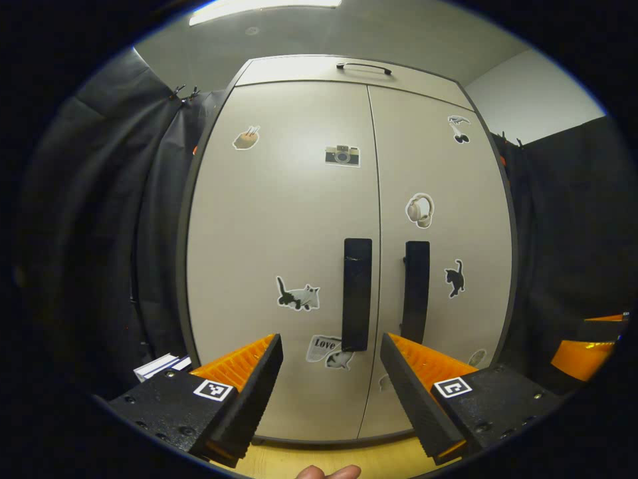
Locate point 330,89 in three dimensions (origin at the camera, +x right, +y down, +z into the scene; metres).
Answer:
(0.016, -0.303, 0.289)

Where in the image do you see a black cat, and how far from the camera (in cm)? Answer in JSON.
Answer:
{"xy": [454, 278], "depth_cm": 25.7}

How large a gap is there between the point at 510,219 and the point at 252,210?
0.433 meters

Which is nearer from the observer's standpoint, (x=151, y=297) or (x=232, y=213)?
(x=232, y=213)

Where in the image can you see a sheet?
(96, 213)

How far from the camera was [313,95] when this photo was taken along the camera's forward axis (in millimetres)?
285

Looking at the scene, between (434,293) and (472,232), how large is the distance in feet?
0.411

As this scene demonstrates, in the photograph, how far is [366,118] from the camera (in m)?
0.282

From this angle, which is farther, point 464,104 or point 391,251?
point 464,104

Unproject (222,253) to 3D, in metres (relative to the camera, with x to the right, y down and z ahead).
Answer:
(-0.122, 0.020, 0.248)

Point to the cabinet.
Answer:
(347, 63)

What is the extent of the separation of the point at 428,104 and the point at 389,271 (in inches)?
14.72

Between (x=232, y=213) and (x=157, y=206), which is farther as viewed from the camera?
(x=157, y=206)

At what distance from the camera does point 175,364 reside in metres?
0.372

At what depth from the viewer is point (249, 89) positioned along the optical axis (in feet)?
0.934

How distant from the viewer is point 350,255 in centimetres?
21.4

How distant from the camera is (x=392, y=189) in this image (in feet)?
0.881

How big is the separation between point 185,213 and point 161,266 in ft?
1.606

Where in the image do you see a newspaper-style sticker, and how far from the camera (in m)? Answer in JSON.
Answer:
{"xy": [325, 346], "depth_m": 0.239}

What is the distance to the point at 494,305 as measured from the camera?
0.831 ft

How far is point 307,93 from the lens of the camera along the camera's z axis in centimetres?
28.6
